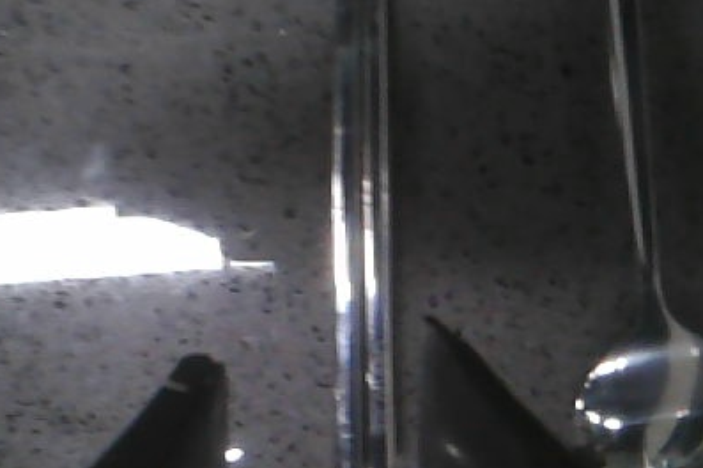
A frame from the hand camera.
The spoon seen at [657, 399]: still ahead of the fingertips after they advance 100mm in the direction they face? No
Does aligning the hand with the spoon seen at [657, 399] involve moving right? Yes
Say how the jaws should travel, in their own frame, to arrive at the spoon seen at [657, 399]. Right by 75mm, down by 46mm, forward by 71mm
